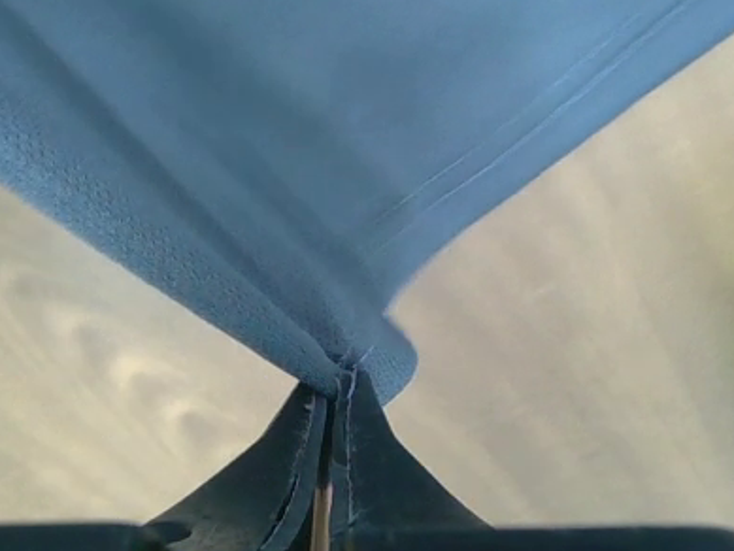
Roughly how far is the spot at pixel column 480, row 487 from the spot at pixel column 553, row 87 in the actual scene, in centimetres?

14

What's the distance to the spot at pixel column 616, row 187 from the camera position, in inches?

8

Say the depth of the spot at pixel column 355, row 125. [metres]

0.18

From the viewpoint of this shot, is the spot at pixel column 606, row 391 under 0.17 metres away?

no

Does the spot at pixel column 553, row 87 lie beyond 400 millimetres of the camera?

no

